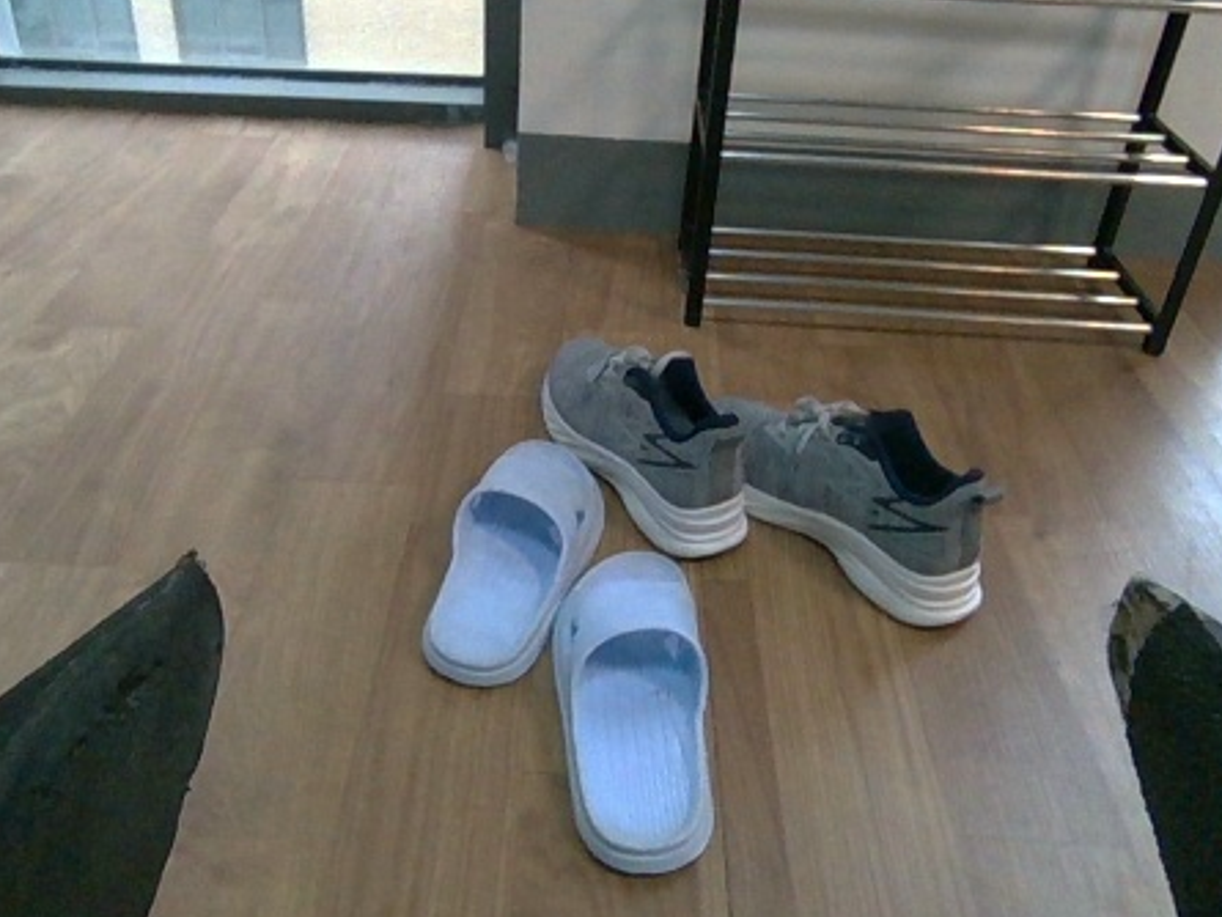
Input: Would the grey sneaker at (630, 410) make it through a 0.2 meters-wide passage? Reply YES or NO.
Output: YES.
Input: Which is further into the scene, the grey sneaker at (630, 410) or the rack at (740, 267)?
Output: rack
